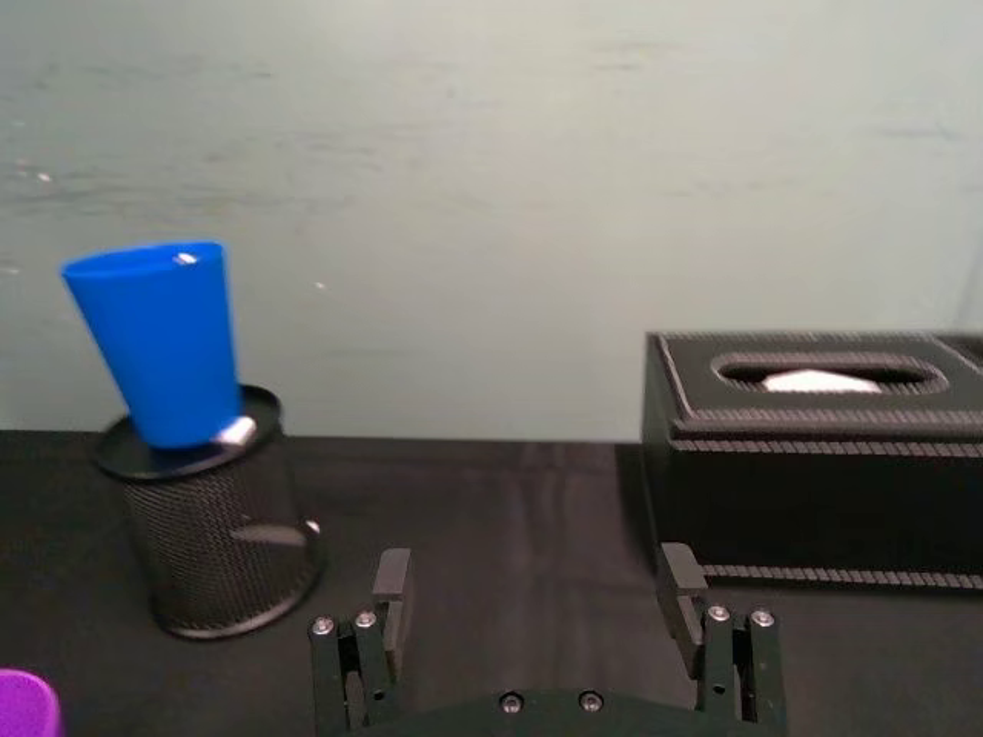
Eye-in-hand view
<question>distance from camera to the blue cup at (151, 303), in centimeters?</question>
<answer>23.3</answer>
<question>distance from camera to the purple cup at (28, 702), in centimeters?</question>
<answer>18.9</answer>
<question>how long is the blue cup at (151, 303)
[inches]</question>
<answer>3.7</answer>
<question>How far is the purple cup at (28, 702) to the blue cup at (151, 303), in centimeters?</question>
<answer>13.8</answer>
